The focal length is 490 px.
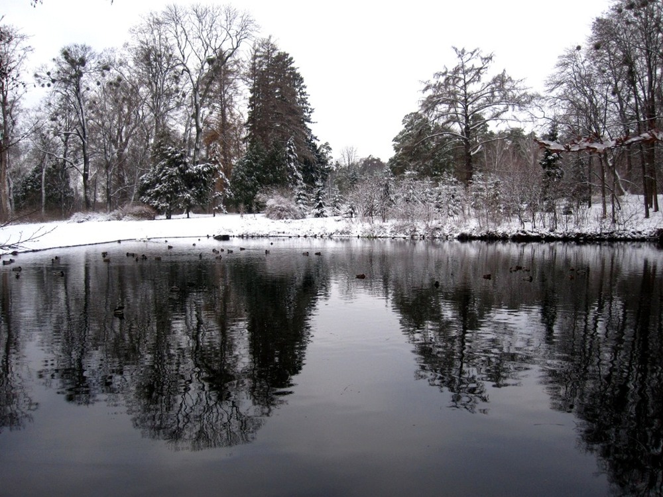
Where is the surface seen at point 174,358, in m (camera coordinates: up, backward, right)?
(-1.51, -6.71, -2.15)

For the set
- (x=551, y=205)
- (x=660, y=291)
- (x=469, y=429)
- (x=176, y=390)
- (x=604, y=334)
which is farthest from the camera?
(x=551, y=205)

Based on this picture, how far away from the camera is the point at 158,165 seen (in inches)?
1521

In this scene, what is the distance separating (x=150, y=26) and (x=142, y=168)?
40.2 ft

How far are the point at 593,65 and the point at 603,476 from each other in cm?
3215

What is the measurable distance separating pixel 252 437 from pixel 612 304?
346 inches

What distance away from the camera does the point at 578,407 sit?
5148mm

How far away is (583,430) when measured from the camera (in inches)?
184

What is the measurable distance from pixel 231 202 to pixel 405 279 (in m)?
34.2

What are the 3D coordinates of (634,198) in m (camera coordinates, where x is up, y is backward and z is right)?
(3.61, -35.34, 21.81)

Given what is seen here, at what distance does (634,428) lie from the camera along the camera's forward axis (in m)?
4.68

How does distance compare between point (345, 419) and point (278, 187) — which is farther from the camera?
point (278, 187)

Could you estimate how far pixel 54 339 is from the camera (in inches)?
302

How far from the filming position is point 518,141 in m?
54.1

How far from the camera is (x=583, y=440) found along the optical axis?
4.50 m

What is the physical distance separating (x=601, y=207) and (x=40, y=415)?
118 feet

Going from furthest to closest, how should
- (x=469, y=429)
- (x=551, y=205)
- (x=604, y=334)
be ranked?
(x=551, y=205), (x=604, y=334), (x=469, y=429)

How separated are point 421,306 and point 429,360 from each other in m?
3.53

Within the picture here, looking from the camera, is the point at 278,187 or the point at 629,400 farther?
the point at 278,187

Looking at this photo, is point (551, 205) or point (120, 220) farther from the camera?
point (120, 220)

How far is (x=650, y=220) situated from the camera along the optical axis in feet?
93.7

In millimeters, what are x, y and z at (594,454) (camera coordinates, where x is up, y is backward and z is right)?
(-1782, -4246, 2276)

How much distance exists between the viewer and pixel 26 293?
11602mm
